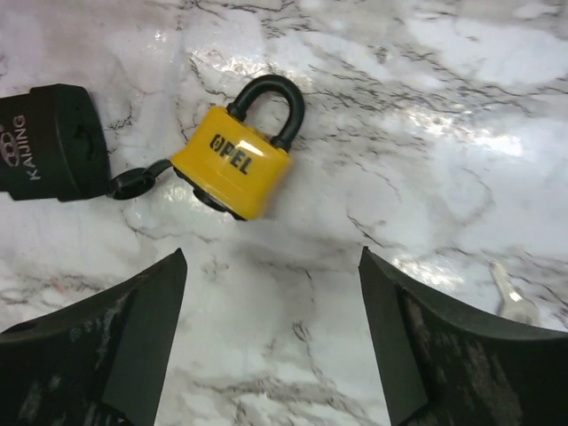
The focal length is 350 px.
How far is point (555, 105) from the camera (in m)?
0.155
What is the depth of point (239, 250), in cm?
19.4
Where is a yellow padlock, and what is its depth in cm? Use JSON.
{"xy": [233, 168], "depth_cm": 15.5}
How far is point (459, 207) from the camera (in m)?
0.172
